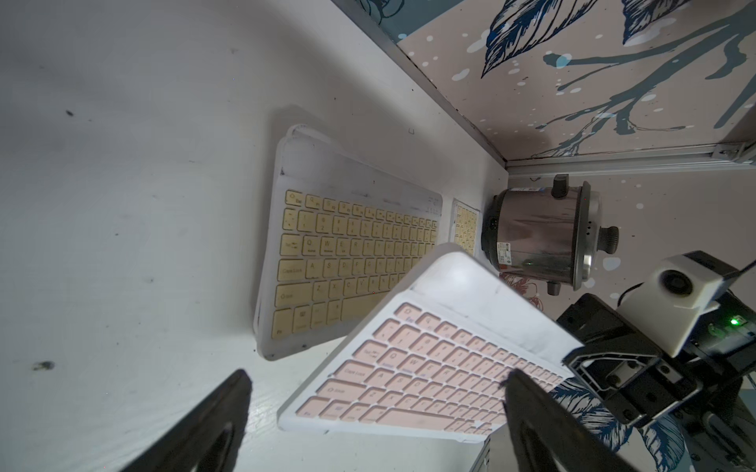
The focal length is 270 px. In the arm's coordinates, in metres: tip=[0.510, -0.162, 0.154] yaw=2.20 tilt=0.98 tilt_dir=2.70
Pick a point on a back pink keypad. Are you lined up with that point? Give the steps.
Back pink keypad: pixel (423, 374)
Where the gripper would land if lowered straight down: (217, 305)
Offset right in the image ≈ 0.070 m
Offset up in the image ≈ -0.036 m
Image right, in the arm's axes = (cos(yaw), sin(yaw)) = (cos(2.20), sin(2.20)) = (-0.589, 0.808)
Image up, in the arm's axes = (-sin(yaw), cos(yaw)) = (-0.808, -0.589)
Move = offset right · image right + offset up · image up = 0.070 · (-0.589, 0.808) + (-0.036) · (-0.808, -0.589) = (-0.012, 0.078) m
New position = tip + move = (0.510, -0.162) + (-0.012, 0.078) = (0.498, -0.084) m
Distance to move = √((-0.012)² + 0.078²) = 0.079 m
Lined up (within 0.02 m)? 0.079 ≥ 0.02, so no
